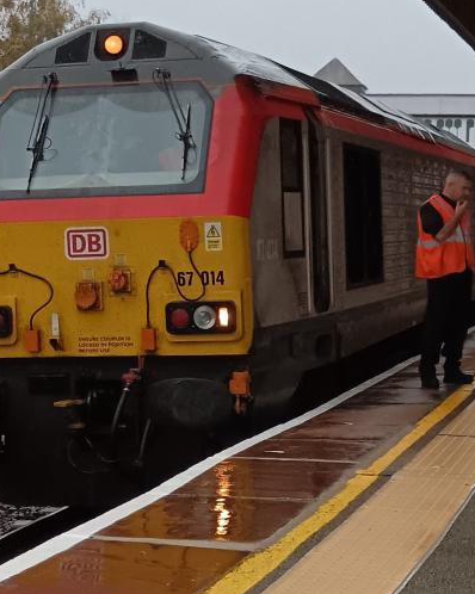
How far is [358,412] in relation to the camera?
9943mm

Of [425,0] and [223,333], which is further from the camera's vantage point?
[425,0]

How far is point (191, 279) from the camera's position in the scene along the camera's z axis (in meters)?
8.68

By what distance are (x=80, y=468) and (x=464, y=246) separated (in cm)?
382

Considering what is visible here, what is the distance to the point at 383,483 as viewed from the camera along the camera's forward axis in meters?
7.33

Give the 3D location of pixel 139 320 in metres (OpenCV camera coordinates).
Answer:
(-0.59, 0.14, 8.78)

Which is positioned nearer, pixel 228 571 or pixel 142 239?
pixel 228 571

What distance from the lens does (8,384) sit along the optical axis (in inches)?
354

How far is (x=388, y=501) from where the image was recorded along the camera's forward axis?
6882 millimetres

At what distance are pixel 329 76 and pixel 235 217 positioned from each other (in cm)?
3003

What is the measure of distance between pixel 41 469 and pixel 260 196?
86.1 inches

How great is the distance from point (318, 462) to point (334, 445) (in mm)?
575

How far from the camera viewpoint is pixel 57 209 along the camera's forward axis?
29.4 feet

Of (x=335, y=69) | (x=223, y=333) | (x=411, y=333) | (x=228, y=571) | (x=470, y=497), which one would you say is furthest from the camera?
(x=335, y=69)

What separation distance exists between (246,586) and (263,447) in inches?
119

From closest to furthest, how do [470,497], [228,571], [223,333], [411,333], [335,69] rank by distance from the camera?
[228,571], [470,497], [223,333], [411,333], [335,69]

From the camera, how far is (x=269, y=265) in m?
9.08

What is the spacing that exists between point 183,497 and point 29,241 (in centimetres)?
260

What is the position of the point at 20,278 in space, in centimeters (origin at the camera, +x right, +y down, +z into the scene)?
(-134, -11, 902)

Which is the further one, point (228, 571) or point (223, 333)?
point (223, 333)

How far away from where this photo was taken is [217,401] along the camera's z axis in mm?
8502

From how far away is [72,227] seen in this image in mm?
8892

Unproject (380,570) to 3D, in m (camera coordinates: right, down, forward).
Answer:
(0.54, 1.04, 5.59)
